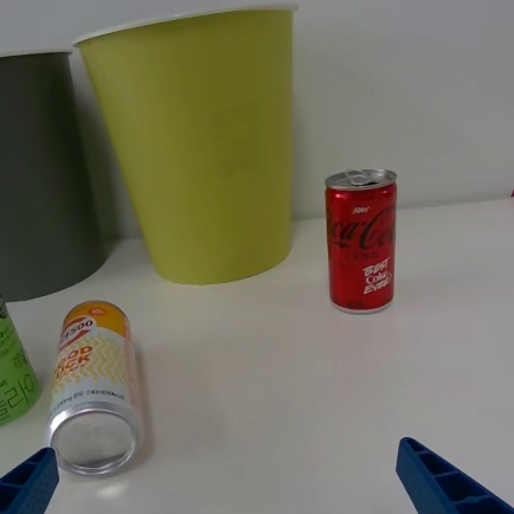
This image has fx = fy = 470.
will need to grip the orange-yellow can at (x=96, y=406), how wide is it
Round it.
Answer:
5 centimetres.
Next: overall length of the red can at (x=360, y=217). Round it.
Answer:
11 centimetres.
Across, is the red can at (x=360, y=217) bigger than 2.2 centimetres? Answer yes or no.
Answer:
Yes.
